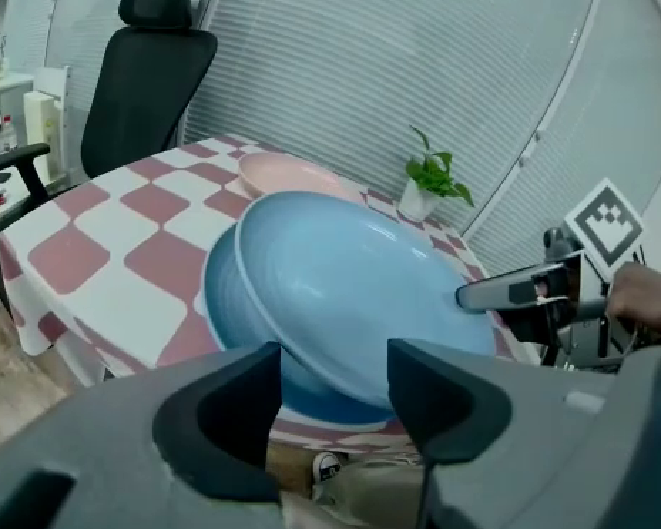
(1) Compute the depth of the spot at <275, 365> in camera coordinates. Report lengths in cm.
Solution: 9 cm.
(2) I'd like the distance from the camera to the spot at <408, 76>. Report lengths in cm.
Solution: 44 cm.
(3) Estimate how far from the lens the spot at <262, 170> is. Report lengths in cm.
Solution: 41 cm.
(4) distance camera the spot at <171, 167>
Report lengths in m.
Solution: 0.30 m.
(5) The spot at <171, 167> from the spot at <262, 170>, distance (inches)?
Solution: 7 in.
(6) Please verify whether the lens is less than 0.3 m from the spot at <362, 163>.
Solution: No.
